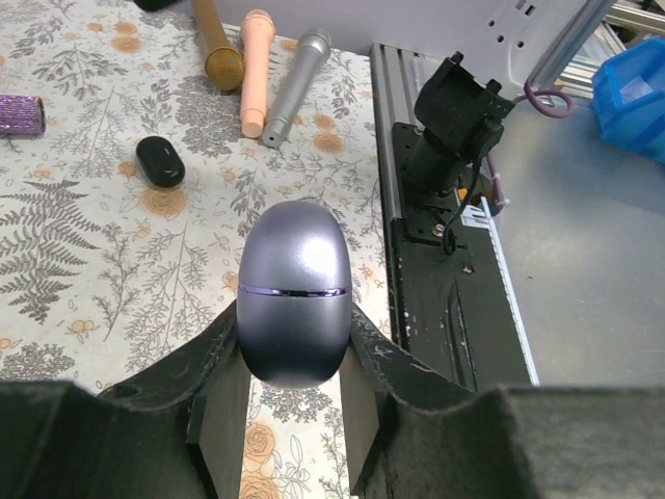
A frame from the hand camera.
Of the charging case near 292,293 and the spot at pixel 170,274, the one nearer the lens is the charging case near 292,293.
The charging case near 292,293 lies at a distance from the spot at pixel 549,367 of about 42.5 centimetres.
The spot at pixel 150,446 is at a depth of 4.8 centimetres.
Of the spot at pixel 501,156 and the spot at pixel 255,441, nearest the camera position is the spot at pixel 255,441.
